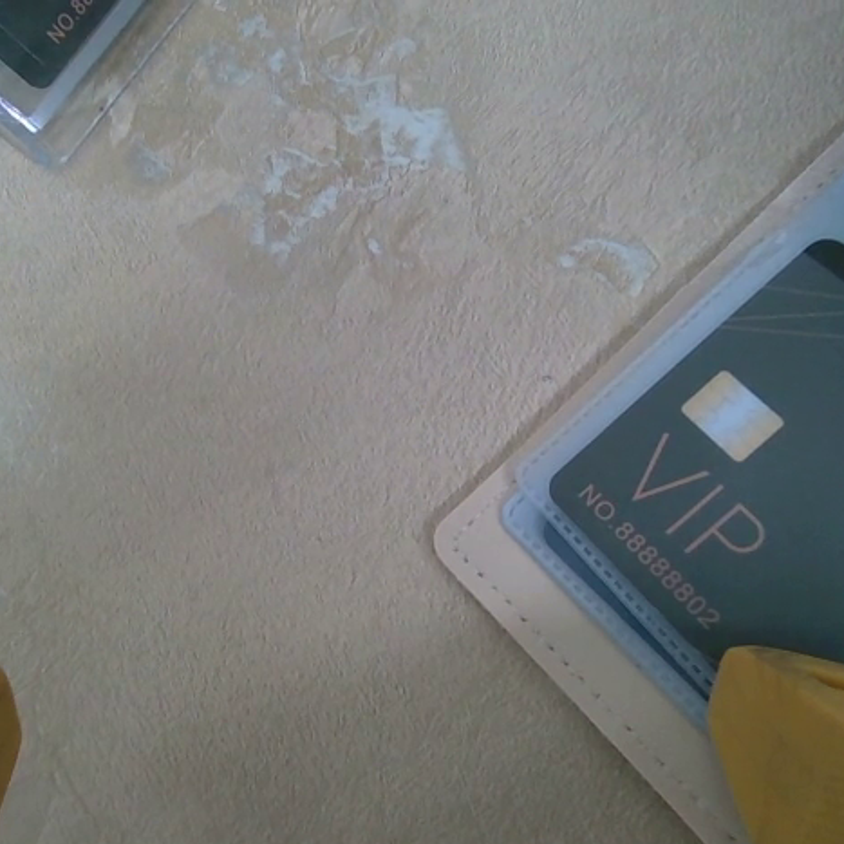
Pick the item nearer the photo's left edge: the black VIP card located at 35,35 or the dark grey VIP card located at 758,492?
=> The black VIP card.
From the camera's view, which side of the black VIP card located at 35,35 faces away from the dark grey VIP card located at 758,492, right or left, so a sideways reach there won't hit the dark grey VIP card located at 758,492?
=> Left.
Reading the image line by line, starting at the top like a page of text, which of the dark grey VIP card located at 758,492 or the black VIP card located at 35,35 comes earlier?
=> The black VIP card.
